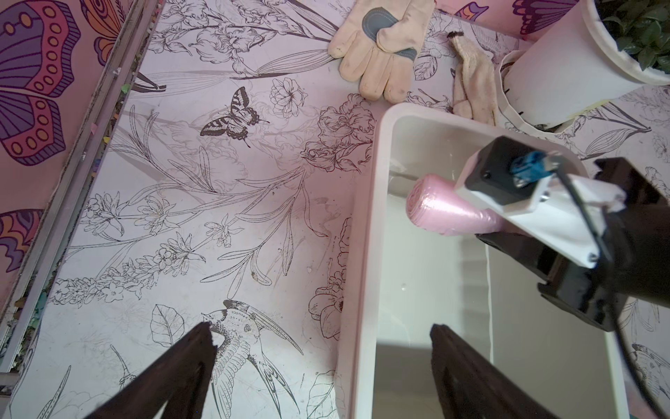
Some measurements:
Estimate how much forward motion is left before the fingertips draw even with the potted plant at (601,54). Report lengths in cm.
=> 27.1
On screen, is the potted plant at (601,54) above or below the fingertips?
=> above
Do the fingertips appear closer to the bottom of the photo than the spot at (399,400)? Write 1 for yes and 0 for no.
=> 0
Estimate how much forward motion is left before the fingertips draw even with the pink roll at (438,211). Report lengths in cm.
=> 9.3
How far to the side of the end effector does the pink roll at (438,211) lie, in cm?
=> right: 8.6
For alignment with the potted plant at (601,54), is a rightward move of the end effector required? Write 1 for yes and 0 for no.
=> 1
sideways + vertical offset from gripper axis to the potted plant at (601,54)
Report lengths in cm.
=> right: 33.9, up: 11.2
